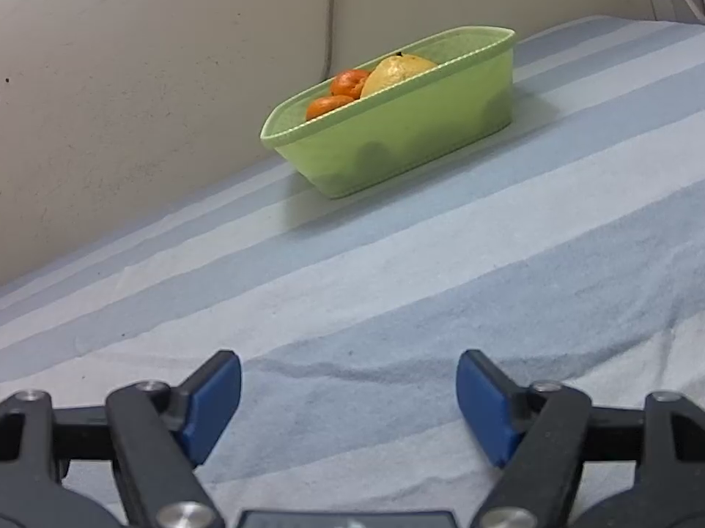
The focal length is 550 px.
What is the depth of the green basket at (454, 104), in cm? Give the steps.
Physical size ≈ 14.6 cm
Edge pixels: (287, 160), (512, 62)
Size in the image = √((512 − 287)² + (160 − 62)²) = 245 px
Depth = focal length × physical size ÷ size in the image = 550 × 14.6 ÷ 245 = 32.8 cm
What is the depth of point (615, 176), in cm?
21.7
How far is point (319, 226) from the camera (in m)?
0.309
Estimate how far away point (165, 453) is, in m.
0.072
